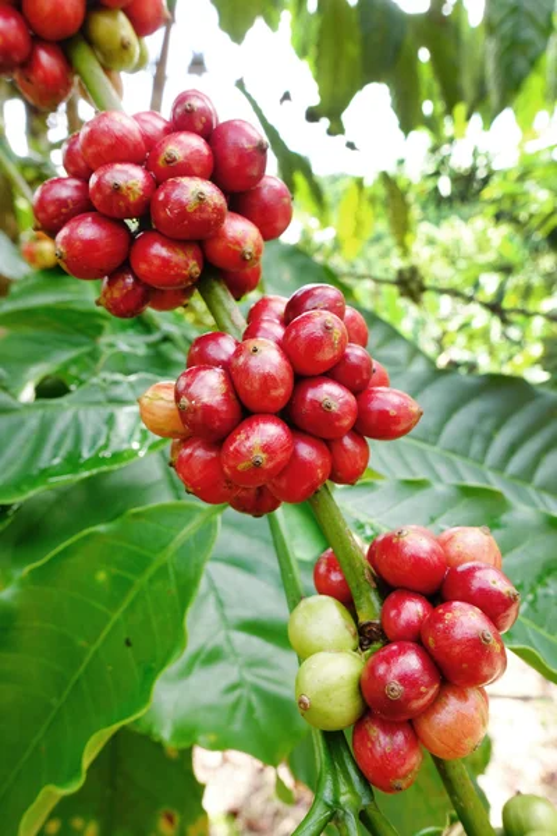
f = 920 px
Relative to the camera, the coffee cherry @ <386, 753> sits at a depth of 5.9 in.
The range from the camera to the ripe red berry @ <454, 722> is 5.9 in.
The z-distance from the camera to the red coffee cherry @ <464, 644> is 5.8 in.
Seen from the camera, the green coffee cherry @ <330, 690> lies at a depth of 6.0 in.
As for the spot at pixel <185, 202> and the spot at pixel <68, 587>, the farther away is the spot at pixel <68, 587>.
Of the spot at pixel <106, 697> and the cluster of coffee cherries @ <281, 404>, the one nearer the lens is the cluster of coffee cherries @ <281, 404>.
